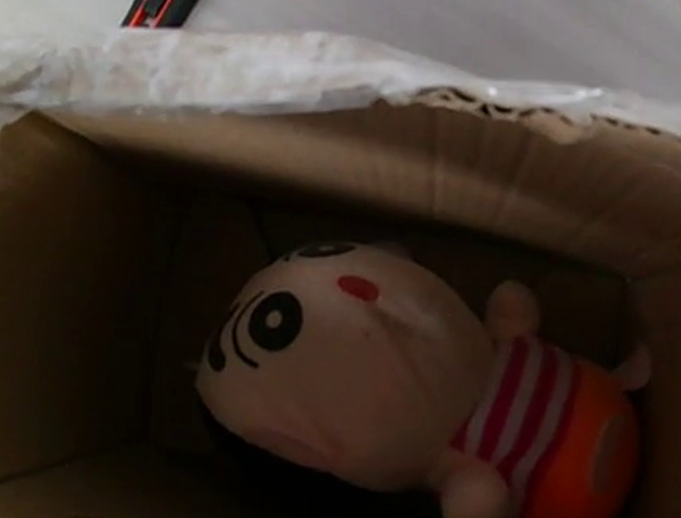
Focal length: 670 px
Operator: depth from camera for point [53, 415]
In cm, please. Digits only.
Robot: 23.1
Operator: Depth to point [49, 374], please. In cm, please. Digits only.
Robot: 22.8
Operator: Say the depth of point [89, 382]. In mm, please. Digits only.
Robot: 259
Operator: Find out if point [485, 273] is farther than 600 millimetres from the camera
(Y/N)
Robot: N.
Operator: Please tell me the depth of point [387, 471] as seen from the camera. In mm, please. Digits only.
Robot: 219
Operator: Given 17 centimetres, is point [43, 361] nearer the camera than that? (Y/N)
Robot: N.
